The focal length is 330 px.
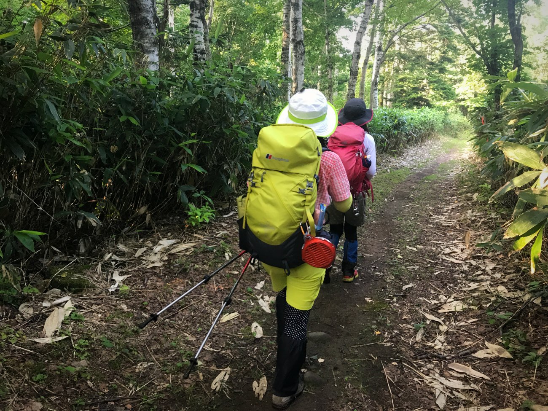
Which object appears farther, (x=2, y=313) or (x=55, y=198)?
(x=55, y=198)

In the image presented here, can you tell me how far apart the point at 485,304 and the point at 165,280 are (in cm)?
346

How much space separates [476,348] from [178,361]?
8.75ft

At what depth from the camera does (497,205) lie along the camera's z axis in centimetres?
575

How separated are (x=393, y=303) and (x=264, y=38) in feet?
61.6

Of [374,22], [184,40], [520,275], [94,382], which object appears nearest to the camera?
[94,382]

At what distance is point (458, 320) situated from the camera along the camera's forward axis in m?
3.49

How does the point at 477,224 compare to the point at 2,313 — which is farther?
the point at 477,224

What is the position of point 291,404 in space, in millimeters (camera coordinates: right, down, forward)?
(130, 1511, 2543)

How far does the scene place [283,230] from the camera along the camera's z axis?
7.06ft

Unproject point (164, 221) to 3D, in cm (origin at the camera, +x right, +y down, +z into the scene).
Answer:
(-147, 22, 450)

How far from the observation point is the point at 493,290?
374 cm

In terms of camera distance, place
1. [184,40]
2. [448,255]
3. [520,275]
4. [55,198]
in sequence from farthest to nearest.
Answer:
1. [184,40]
2. [448,255]
3. [520,275]
4. [55,198]

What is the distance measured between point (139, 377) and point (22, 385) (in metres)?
0.74

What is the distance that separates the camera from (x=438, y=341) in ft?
10.6

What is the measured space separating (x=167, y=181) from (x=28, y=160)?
1608 millimetres

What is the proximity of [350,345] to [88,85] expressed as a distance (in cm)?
356

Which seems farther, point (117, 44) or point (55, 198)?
point (117, 44)

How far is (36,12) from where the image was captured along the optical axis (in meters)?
2.71

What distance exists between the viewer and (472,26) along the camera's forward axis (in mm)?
9031

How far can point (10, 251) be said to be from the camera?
2.64m

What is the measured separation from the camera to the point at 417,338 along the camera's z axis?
330cm

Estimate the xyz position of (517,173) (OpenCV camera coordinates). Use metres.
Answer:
(3.53, -0.46, 4.84)
